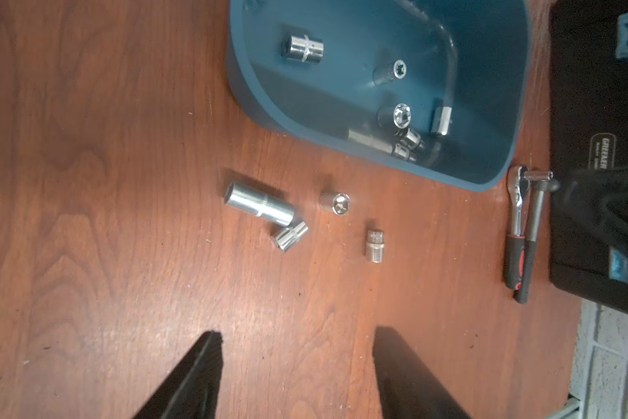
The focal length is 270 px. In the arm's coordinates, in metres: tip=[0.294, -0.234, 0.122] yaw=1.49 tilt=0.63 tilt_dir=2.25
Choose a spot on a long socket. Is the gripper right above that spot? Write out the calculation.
Long socket: at (259, 204)
Going straight down, the gripper lands at: (229, 248)
Error right in the image ~ 0.017 m
Error up in the image ~ 0.030 m
Image right, in the arm's axes = (cos(yaw), sin(yaw)) = (cos(1.49), sin(1.49)) = (0.081, 0.997)
Image up, in the arm's axes = (-sin(yaw), cos(yaw)) = (-0.997, 0.081)
Move = error right * image right + error up * image up = 0.017 * (0.081, 0.997) + 0.030 * (-0.997, 0.081) = (-0.029, 0.019) m
New position = tip + move = (0.294, -0.234) + (-0.029, 0.019) = (0.265, -0.215) m
Length of the move = sqrt((-0.029)**2 + 0.019**2) = 0.035 m
Lined up (within 0.02 m)? 0.035 >= 0.02, so no
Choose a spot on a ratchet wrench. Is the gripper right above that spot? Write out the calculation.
Ratchet wrench: at (518, 228)
Going straight down, the gripper lands at: (229, 248)
Error right in the image ~ 0.371 m
Error up in the image ~ -0.021 m, after correcting for the viewing angle (in raw pixels, the point is above the landing spot)
Image right, in the arm's axes = (cos(yaw), sin(yaw)) = (cos(1.49), sin(1.49)) = (0.081, 0.997)
Image up, in the arm's axes = (-sin(yaw), cos(yaw)) = (-0.997, 0.081)
Move = error right * image right + error up * image up = 0.371 * (0.081, 0.997) + (-0.021) * (-0.997, 0.081) = (0.051, 0.368) m
New position = tip + move = (0.294, -0.234) + (0.051, 0.368) = (0.345, 0.134) m
Length of the move = sqrt(0.051**2 + 0.368**2) = 0.372 m
Lined up (within 0.02 m)? 0.372 >= 0.02, so no
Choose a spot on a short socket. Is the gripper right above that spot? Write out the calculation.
Short socket: at (373, 246)
Going straight down, the gripper lands at: (229, 248)
Error right in the image ~ 0.123 m
Error up in the image ~ -0.011 m
Image right, in the arm's axes = (cos(yaw), sin(yaw)) = (cos(1.49), sin(1.49)) = (0.081, 0.997)
Image up, in the arm's axes = (-sin(yaw), cos(yaw)) = (-0.997, 0.081)
Move = error right * image right + error up * image up = 0.123 * (0.081, 0.997) + (-0.011) * (-0.997, 0.081) = (0.021, 0.122) m
New position = tip + move = (0.294, -0.234) + (0.021, 0.122) = (0.315, -0.112) m
Length of the move = sqrt(0.021**2 + 0.122**2) = 0.124 m
Lined up (within 0.02 m)? 0.124 >= 0.02, so no
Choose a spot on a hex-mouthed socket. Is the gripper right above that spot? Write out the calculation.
Hex-mouthed socket: at (335, 202)
Going straight down, the gripper lands at: (229, 248)
Error right in the image ~ 0.081 m
Error up in the image ~ 0.029 m
Image right, in the arm's axes = (cos(yaw), sin(yaw)) = (cos(1.49), sin(1.49)) = (0.081, 0.997)
Image up, in the arm's axes = (-sin(yaw), cos(yaw)) = (-0.997, 0.081)
Move = error right * image right + error up * image up = 0.081 * (0.081, 0.997) + 0.029 * (-0.997, 0.081) = (-0.022, 0.083) m
New position = tip + move = (0.294, -0.234) + (-0.022, 0.083) = (0.272, -0.151) m
Length of the move = sqrt((-0.022)**2 + 0.083**2) = 0.086 m
Lined up (within 0.02 m)? 0.086 >= 0.02, so no
